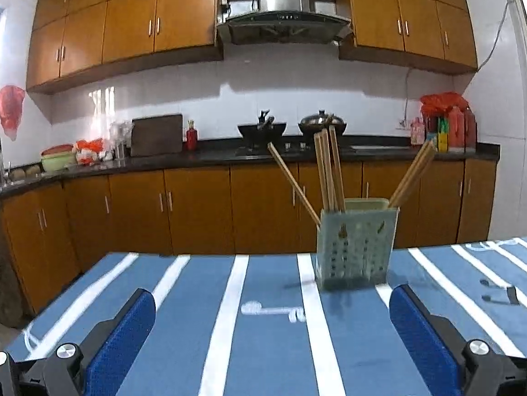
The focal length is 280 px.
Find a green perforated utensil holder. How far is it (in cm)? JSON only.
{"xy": [356, 238], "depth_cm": 44.6}
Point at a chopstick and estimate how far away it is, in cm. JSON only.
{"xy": [427, 153], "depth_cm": 38.7}
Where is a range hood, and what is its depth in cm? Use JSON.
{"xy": [285, 16], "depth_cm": 146.1}
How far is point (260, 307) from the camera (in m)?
0.433
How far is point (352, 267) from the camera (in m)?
0.464
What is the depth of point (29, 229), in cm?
114.2
